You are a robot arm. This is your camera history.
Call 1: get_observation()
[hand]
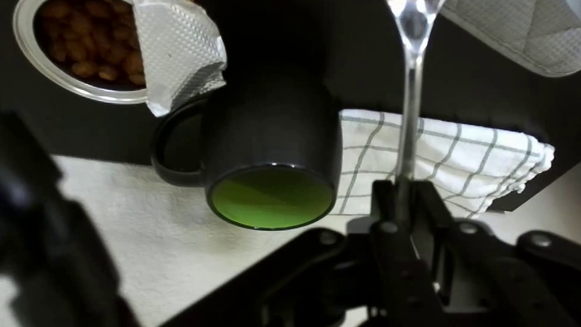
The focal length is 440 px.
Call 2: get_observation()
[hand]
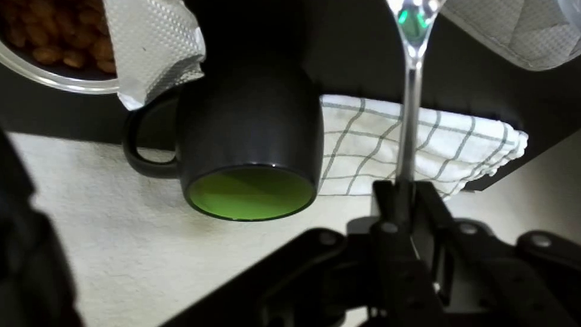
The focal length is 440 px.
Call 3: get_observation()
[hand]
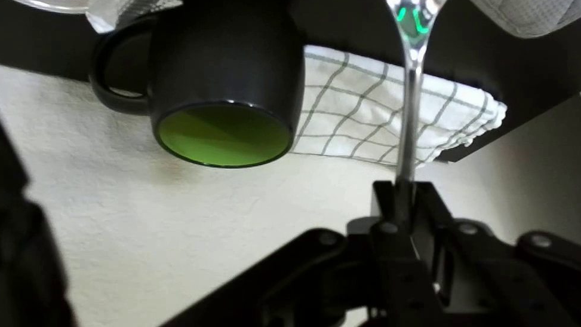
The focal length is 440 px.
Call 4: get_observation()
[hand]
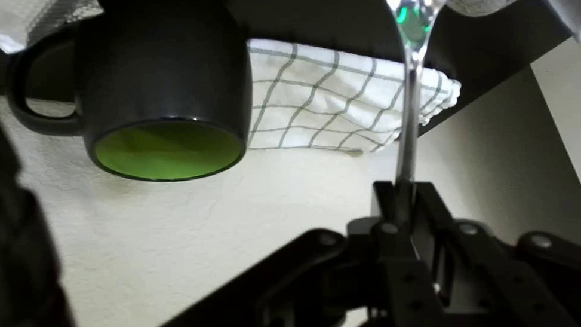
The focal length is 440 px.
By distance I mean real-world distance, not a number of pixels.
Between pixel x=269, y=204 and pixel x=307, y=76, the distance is 15 cm.
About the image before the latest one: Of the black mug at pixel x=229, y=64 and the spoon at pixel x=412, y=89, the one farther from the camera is the black mug.
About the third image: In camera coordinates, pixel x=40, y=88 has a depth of 40 cm.
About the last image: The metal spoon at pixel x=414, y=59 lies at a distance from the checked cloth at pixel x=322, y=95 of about 26 cm.
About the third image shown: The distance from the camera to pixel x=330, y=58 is 36 cm.
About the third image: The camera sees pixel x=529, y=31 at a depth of 33 cm.
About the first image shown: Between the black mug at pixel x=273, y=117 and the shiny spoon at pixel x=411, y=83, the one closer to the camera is the shiny spoon.
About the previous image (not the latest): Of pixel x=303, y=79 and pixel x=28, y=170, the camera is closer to pixel x=303, y=79.
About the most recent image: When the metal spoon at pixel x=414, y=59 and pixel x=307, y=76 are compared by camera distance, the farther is pixel x=307, y=76.
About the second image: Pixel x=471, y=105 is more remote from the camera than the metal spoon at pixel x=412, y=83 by 24 cm.
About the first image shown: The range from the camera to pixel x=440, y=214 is 14 cm.
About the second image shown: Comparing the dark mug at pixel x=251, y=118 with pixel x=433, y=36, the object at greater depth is pixel x=433, y=36.
